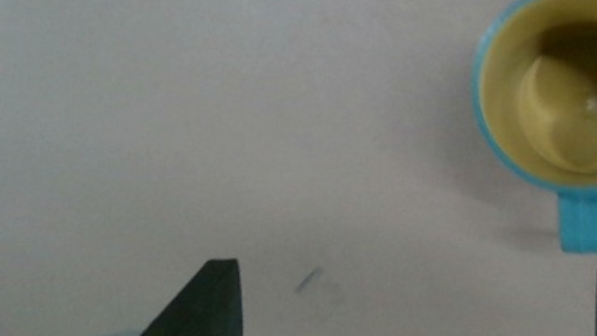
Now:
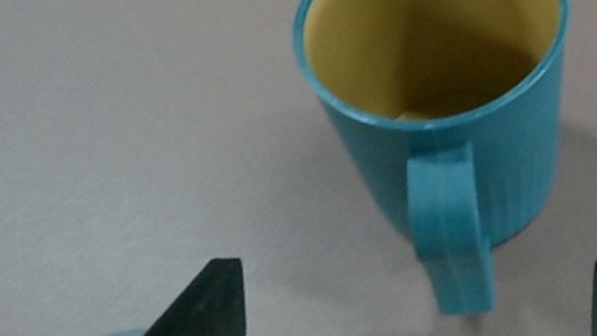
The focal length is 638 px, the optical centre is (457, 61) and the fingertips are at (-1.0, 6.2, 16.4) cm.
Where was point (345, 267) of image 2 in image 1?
[494, 178]
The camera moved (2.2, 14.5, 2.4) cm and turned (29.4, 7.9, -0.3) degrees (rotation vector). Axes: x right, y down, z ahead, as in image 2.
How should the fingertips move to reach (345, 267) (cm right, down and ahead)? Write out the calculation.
Same point in image 1: (494, 178)
Lens distortion: small
With the camera's turn undone = (494, 178) rotated by (-29.4, -7.9, 0.3) degrees = (400, 594)
Parallax in y = 594 − 267 = 327 px
Pixels from centre = 594 − 61 = 533 px
Depth = (focal length × move down − pixels from centre × move ahead) ÷ parallax = (638 × 14.5 − 533 × 2.4) ÷ 327 = (9251 − 1279.2) ÷ 327 = 7971.8 ÷ 327 = 24.4 cm
Right of the camera = (x − centre x) × depth ÷ focal length = (345 − 457) × 24.4 ÷ 638 = -4.3 cm
Down from the camera = (y − centre y) × depth ÷ focal length = (267 − 61) × 24.4 ÷ 638 = 7.9 cm
Offset = (right, down, depth) − fingertips = (-4.3, 7.9, 24.4) − (-1.0, 6.2, 16.4) = (-3.3, 1.7, 8.0) cm
Is that point where the fingertips would close? no
